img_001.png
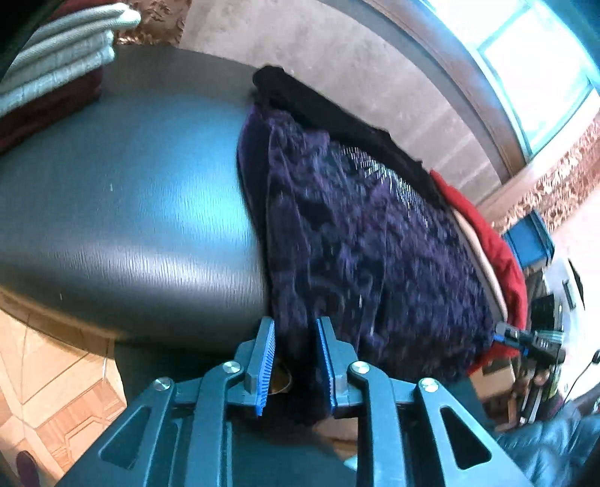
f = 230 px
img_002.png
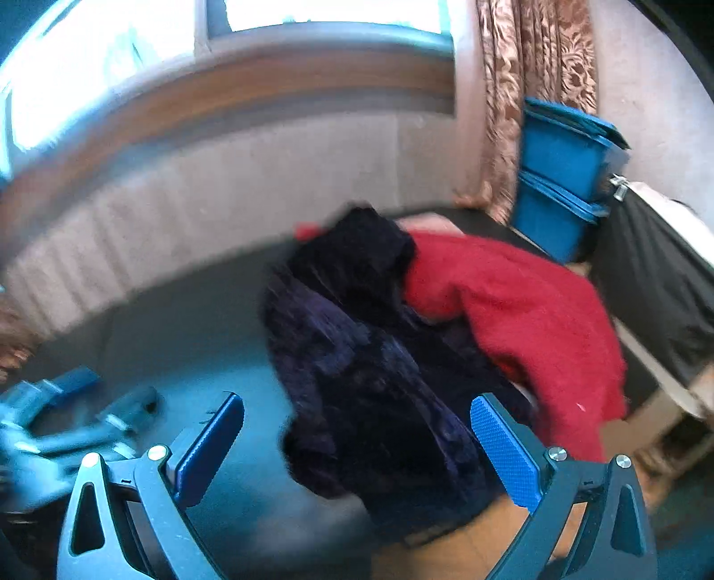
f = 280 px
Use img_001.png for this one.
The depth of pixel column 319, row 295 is 12.0 centimetres.
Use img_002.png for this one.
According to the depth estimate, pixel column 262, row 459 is 21.8 centimetres from the camera.
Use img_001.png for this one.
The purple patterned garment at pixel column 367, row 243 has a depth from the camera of 16.2 centimetres.
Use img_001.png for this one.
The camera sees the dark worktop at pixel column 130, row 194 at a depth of 9.3 centimetres.
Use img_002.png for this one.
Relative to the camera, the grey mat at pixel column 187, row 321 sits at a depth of 37.7 centimetres.
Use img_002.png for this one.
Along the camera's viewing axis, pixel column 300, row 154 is 52.0 centimetres out.
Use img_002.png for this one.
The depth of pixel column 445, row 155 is 64.4 centimetres.
